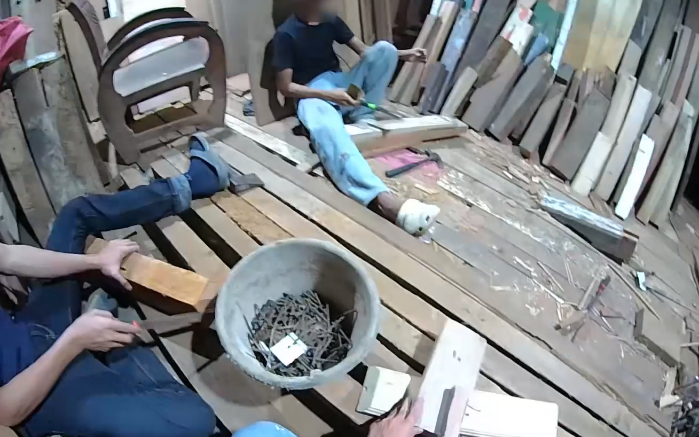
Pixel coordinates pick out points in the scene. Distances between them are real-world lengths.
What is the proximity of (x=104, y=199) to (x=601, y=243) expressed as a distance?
1814 mm

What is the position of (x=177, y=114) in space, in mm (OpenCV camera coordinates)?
(-916, -583, 1535)

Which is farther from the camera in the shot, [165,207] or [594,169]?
[594,169]

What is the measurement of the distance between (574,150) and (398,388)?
1606 mm

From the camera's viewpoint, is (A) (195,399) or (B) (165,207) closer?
(A) (195,399)

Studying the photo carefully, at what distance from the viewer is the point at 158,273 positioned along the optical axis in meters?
0.663

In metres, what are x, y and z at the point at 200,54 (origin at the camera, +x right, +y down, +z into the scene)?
(-0.669, -0.764, 1.251)

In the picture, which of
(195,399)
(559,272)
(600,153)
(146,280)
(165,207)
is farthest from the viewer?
(600,153)

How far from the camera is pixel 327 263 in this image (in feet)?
2.108

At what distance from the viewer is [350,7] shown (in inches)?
63.69

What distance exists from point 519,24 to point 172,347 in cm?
217.0

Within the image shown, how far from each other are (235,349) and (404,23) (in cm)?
270.9

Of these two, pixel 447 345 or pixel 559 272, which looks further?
pixel 559 272

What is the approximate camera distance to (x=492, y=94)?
160.8 centimetres

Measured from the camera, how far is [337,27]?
4.624ft

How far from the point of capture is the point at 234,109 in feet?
5.127

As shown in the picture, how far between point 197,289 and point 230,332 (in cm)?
20.2

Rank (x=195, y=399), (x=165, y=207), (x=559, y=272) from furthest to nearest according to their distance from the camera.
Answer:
(x=559, y=272) → (x=165, y=207) → (x=195, y=399)

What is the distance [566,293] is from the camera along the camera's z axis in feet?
3.169

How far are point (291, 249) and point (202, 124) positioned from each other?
0.964 meters

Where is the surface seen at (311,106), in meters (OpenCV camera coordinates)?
(-0.150, -0.444, 1.244)

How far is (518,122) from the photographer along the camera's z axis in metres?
1.583

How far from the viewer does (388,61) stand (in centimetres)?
134.8
